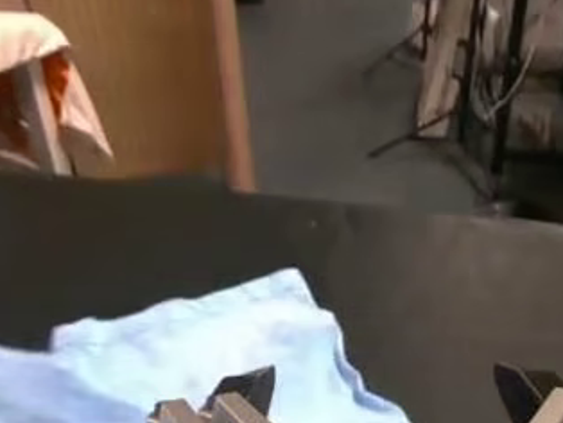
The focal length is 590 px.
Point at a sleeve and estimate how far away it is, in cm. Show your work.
Location: (203, 339)
Opposite edges: (51, 351), (345, 351)
Size in pixels = 345 - 51 = 294 px
Physical size ≈ 17.7 cm
Distance = focal length · physical size / size in pixels = 590 · 17.7 / 294 = 35.5 cm
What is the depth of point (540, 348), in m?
0.375
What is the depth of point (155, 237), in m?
0.469
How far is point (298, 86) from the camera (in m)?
3.158
